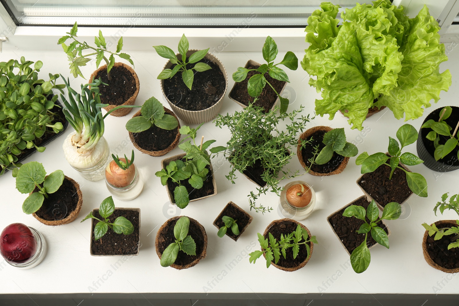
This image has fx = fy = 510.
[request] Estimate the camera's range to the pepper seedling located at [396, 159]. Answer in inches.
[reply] I'd estimate 31.3 in.
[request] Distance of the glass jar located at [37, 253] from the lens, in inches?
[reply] Around 32.5 in.
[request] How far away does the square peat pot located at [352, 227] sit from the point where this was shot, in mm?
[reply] About 843 mm from the camera.
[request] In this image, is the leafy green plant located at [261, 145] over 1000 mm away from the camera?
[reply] No.
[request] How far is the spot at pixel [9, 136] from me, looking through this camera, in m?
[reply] The camera is 0.779 m from the spot at pixel [9, 136].
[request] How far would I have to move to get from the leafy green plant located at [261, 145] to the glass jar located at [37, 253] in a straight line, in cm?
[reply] My estimate is 39.9 cm.
